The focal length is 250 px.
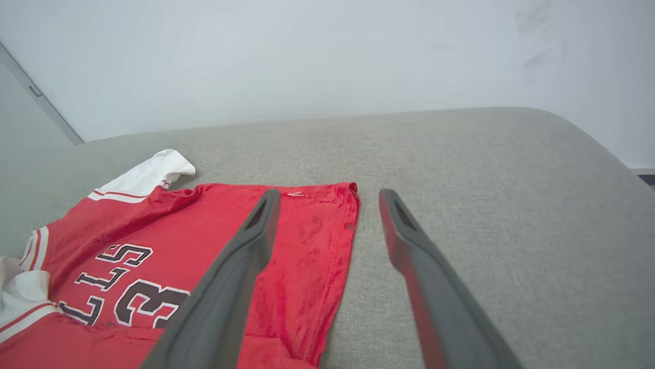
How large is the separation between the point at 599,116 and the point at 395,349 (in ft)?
2.504

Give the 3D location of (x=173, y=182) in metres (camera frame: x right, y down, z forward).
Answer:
(-0.225, 0.001, 0.366)

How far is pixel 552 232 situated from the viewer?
229 mm

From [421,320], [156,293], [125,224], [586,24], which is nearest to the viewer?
[421,320]

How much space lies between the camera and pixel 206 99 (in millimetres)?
698

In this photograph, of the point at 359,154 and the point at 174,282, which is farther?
the point at 359,154

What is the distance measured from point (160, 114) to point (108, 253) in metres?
0.625

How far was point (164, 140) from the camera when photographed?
508mm

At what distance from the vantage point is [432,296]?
63mm

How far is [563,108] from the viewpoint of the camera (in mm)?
568

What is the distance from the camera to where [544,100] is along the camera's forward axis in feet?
1.854

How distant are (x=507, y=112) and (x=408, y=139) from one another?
0.654 ft

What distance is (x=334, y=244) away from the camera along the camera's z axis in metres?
0.244

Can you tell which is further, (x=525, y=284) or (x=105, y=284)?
(x=105, y=284)

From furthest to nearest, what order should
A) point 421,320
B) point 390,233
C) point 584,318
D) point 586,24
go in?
point 586,24 → point 584,318 → point 390,233 → point 421,320

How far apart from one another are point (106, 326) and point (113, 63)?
75.8 centimetres

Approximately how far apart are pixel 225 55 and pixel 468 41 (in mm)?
558

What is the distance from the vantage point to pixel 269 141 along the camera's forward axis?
42.3cm

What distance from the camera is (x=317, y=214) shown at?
27.4cm

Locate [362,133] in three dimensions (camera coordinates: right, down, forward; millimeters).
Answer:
(57, -78, 404)

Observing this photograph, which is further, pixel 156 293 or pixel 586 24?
pixel 586 24

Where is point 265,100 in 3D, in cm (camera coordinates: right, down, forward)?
(-16.3, -21.9, 67.3)

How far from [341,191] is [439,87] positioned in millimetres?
456
